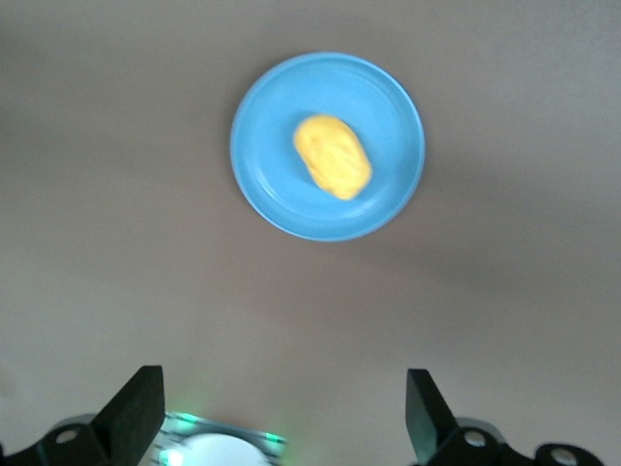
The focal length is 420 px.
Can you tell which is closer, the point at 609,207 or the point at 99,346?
the point at 609,207

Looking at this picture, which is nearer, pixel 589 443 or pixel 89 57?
pixel 89 57

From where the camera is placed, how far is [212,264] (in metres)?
0.518

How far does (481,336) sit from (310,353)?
0.232 m

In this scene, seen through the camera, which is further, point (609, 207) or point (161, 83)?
point (609, 207)

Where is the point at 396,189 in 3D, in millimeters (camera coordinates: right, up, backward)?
(93, 47, -450)

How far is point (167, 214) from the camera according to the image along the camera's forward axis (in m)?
0.490

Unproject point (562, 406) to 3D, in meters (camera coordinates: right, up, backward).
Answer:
(0.370, -0.255, -0.600)

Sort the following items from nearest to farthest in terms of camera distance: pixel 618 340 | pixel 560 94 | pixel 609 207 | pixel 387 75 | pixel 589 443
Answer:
pixel 387 75
pixel 560 94
pixel 609 207
pixel 618 340
pixel 589 443

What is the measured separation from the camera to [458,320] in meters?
0.541

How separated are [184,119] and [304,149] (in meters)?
0.137

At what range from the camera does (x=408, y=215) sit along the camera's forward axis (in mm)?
479

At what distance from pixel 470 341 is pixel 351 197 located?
285mm

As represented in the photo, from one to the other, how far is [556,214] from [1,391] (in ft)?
2.661

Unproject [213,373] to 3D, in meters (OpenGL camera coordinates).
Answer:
(-0.140, -0.202, -0.598)

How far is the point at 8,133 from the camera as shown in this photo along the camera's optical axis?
45.3 cm

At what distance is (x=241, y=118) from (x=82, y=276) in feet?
0.994

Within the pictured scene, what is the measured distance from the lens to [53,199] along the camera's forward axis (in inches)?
19.14

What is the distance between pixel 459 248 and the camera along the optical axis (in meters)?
0.495

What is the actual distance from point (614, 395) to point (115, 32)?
78.4 centimetres

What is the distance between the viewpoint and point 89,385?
61.8 centimetres

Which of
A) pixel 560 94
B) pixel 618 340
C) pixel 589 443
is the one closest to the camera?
pixel 560 94

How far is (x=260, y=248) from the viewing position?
50.5cm
